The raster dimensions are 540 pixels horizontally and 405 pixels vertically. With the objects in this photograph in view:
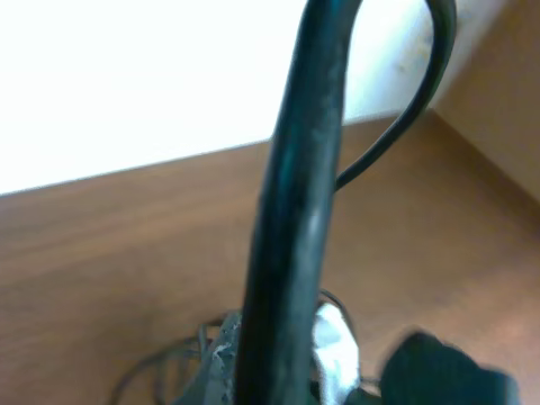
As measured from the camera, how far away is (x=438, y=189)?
2.546 ft

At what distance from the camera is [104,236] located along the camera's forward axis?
51.4cm

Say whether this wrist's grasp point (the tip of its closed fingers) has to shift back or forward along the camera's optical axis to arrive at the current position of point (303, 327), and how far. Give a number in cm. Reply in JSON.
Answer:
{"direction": "back", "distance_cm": 4.1}

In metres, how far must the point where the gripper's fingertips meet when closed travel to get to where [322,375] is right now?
0.232

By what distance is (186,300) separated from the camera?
0.485 metres

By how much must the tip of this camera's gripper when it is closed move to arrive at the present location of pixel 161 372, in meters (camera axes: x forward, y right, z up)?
(0.326, -0.123, -0.166)

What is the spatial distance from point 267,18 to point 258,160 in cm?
25.2

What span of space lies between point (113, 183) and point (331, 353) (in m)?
0.442

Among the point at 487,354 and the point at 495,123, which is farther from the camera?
the point at 495,123

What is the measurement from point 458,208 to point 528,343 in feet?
0.887

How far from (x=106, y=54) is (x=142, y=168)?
210mm

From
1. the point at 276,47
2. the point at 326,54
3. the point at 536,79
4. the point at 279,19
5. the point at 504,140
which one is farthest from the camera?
the point at 504,140

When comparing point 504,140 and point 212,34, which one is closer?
point 212,34

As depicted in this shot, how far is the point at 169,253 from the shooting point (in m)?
0.523

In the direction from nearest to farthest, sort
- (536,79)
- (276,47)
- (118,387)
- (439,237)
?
(118,387) → (276,47) → (439,237) → (536,79)

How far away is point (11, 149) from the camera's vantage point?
0.468 metres

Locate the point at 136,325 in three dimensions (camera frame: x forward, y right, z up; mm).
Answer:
(447, -167, -154)

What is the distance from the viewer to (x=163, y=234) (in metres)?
0.541

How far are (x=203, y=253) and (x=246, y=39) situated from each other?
1.061 feet

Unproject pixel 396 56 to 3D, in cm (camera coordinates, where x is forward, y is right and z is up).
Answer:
(76.6, 26.2, 30.3)

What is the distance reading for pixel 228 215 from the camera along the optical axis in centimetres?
59.4

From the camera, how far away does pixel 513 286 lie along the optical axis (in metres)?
0.652

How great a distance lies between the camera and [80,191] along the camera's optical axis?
55.1 centimetres

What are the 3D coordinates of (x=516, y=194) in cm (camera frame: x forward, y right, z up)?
(83.9, 55.7, 1.9)

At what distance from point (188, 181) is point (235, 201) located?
3.46 inches

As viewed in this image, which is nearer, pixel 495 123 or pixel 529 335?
pixel 529 335

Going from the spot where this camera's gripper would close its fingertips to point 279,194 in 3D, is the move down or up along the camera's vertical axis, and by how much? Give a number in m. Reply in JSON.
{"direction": "up", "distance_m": 0.035}
